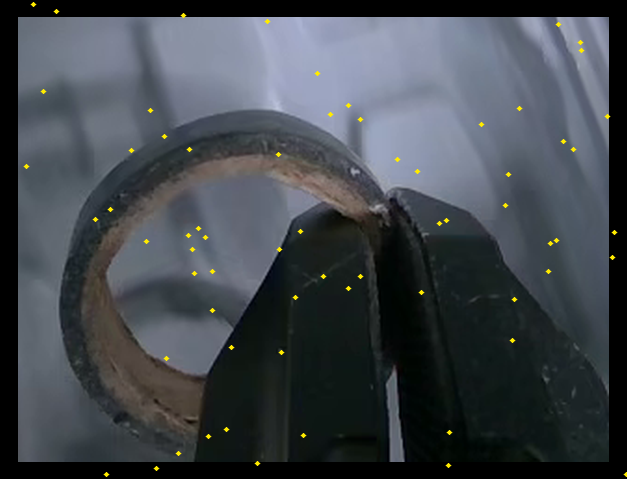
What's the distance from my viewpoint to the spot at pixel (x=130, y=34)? 5.2 inches.
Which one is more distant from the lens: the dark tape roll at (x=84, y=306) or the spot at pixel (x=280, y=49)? The spot at pixel (x=280, y=49).
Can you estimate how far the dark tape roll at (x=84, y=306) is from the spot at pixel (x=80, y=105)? 2.4 inches.
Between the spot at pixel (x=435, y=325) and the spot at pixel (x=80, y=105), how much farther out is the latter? 2.4 inches.
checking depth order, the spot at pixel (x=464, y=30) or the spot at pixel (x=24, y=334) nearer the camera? The spot at pixel (x=24, y=334).
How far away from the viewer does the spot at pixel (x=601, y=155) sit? 5.5 inches.
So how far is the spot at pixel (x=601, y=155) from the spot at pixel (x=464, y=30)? 1.4 inches.
